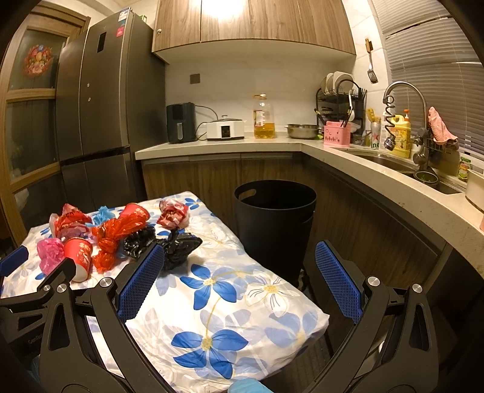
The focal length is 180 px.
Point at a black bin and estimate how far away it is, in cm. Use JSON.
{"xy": [274, 212], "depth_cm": 38.6}
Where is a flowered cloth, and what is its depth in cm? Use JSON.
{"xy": [215, 322], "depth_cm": 21.8}
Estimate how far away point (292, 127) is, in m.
1.282
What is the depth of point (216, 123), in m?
1.162
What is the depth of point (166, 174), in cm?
104.4
